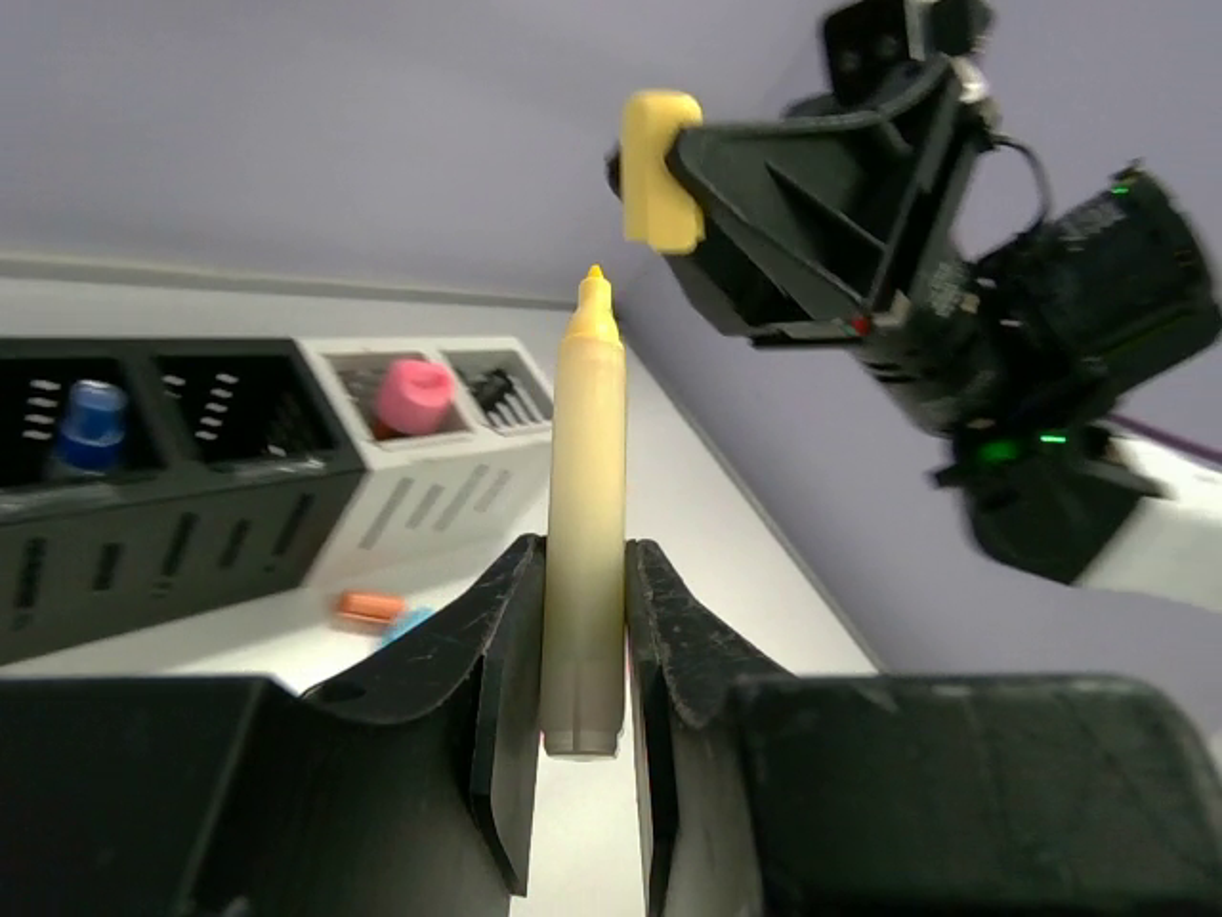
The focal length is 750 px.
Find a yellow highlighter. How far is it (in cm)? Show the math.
Location: (583, 593)
Edge pixels: (550, 510), (625, 513)
Apparent size = √((625 - 550)² + (513 - 510)²) = 75 px
Physical size ≈ 1.3 cm
Depth = focal length · physical size / apparent size = 750 · 1.3 / 75 = 13.0 cm
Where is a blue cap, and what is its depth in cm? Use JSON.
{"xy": [90, 430], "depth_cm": 33.6}
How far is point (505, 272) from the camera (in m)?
0.884
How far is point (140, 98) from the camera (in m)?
0.524
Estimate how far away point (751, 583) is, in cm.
78.9
